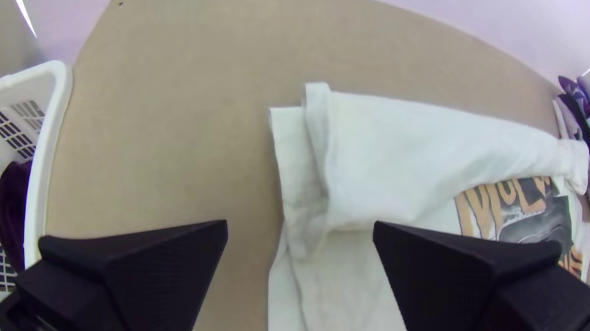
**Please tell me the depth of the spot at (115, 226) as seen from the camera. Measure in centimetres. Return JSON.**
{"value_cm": 14.5}

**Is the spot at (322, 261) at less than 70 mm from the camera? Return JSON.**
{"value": false}

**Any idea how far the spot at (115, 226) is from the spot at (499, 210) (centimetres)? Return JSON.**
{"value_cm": 36.5}

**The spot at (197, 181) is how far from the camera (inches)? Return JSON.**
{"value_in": 6.7}

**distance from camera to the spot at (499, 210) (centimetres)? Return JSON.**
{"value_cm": 21.1}

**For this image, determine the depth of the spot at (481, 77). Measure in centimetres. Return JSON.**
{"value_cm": 28.7}

